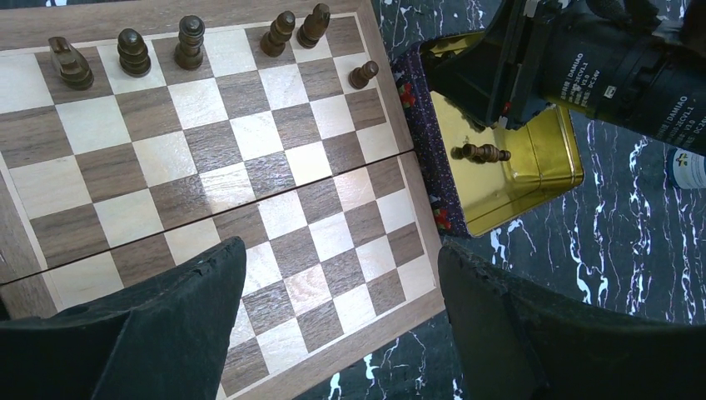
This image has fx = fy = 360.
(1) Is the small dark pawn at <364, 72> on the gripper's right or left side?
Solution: right
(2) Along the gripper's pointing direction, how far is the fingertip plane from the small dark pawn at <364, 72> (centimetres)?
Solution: 16.4
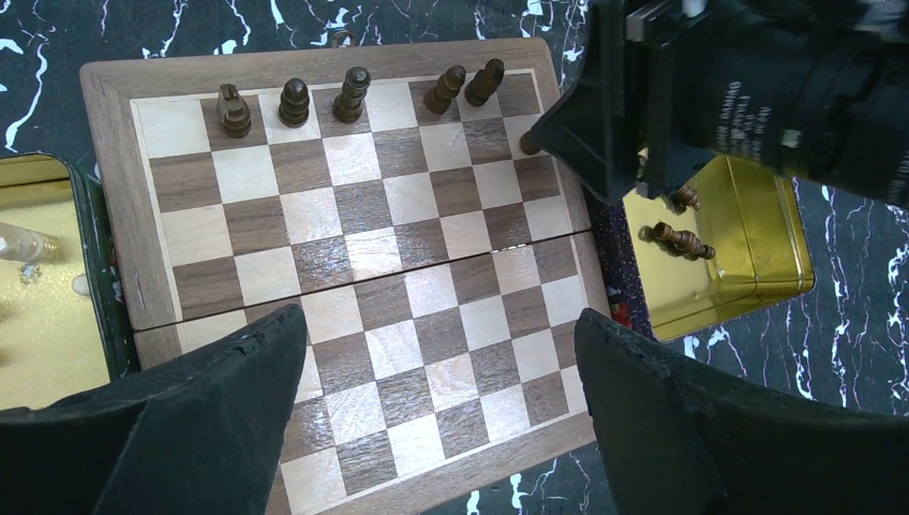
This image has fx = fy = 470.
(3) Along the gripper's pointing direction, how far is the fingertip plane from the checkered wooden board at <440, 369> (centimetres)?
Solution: 5.1
